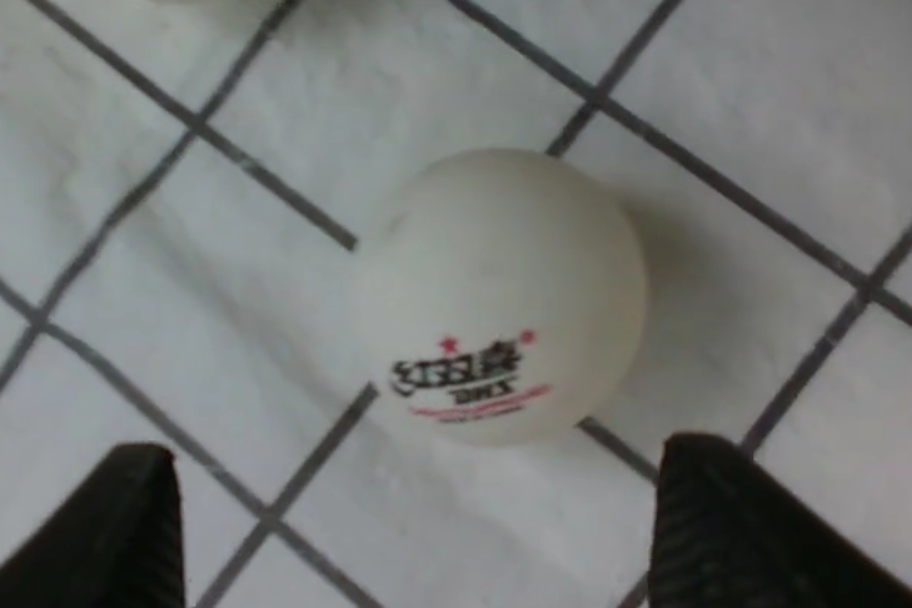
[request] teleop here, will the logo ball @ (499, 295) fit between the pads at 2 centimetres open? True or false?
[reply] false
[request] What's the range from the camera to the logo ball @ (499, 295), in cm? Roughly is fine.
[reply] about 16 centimetres
